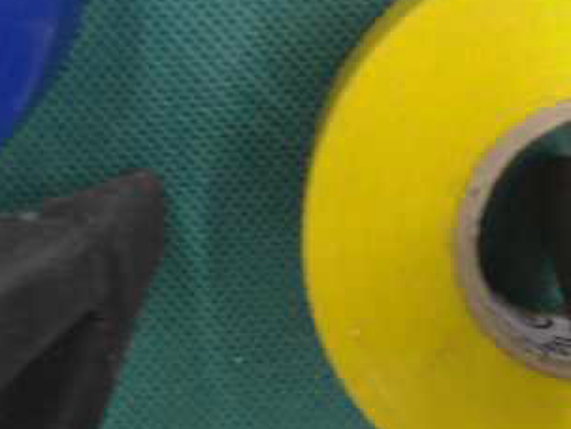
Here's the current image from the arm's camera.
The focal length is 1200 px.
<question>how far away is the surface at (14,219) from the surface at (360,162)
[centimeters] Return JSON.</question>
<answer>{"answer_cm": 4.1}</answer>
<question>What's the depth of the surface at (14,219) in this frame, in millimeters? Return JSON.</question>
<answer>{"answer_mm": 141}</answer>
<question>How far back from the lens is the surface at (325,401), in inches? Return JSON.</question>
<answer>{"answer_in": 6.7}</answer>
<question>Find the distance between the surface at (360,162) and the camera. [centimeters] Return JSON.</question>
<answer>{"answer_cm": 13.9}</answer>
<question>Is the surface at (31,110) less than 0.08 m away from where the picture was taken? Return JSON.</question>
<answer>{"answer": false}</answer>
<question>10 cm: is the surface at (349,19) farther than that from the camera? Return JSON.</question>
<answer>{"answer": true}</answer>
